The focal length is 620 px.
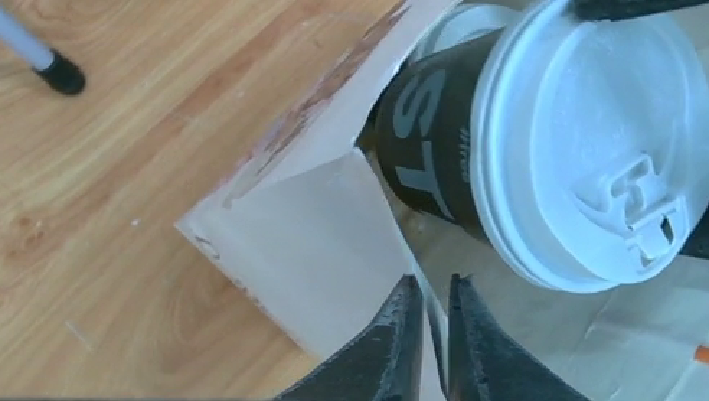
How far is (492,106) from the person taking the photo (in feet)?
0.516

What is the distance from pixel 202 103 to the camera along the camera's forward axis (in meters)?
0.417

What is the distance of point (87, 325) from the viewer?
37.7 cm

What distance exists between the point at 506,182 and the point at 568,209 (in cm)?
1.8

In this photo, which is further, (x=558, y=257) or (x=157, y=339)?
(x=157, y=339)

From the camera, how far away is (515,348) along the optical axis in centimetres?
9.6

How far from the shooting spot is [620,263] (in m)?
0.165

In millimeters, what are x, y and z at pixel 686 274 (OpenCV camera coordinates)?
(109, 24, 192)

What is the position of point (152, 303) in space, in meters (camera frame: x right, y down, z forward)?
(-0.118, 0.061, 0.385)

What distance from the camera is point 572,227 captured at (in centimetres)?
15.8

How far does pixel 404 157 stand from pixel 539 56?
2.46 inches

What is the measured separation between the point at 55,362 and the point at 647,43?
0.348 m

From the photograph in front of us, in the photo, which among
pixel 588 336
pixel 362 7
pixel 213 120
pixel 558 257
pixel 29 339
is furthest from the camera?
pixel 362 7

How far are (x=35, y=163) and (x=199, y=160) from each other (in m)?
0.091

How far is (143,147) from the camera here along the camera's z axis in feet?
1.328

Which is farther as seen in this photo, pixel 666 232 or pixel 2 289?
pixel 2 289

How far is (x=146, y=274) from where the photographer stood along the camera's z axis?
0.389 meters
